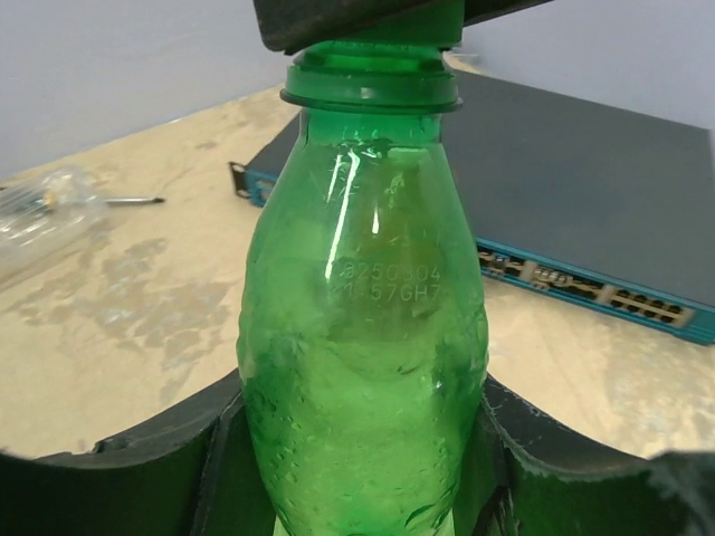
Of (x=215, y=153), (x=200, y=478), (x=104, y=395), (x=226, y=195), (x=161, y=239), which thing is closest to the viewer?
(x=200, y=478)

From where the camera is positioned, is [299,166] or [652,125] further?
[652,125]

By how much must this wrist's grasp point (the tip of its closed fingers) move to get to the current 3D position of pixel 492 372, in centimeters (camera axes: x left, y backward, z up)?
(-10.3, -22.5, -5.7)

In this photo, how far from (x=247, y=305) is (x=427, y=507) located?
54mm

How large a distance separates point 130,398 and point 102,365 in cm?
3.9

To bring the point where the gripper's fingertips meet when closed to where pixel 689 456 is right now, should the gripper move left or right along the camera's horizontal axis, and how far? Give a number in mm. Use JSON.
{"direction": "right", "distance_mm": 20}

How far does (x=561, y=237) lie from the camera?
0.41 meters

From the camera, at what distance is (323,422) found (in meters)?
0.09

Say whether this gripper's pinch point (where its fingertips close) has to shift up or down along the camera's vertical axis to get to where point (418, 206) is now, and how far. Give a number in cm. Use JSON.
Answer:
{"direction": "up", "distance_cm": 3.6}

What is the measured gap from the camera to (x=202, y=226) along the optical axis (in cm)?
47.7

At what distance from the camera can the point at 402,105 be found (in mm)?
77

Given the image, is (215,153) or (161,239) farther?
(215,153)

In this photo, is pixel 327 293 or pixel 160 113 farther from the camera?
pixel 160 113

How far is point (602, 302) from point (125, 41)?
1.764 ft

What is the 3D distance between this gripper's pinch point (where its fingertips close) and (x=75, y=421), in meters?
0.29

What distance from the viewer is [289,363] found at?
88mm

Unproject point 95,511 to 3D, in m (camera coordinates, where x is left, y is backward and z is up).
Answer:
(0.027, -0.051, -0.025)

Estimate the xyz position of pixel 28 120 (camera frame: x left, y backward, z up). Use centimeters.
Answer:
(33.0, -50.7, 14.9)

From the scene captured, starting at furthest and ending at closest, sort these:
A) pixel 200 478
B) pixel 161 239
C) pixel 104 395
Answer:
pixel 161 239
pixel 104 395
pixel 200 478

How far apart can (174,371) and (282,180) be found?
323mm

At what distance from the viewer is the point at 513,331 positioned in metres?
0.40

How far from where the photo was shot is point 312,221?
0.273ft

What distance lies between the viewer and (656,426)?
34.4cm

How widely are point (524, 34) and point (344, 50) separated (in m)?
0.72

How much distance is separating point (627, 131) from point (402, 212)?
1.812ft

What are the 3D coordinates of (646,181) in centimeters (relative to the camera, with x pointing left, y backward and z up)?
(-29.3, -46.6, 8.8)

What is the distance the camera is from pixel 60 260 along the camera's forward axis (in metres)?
0.45
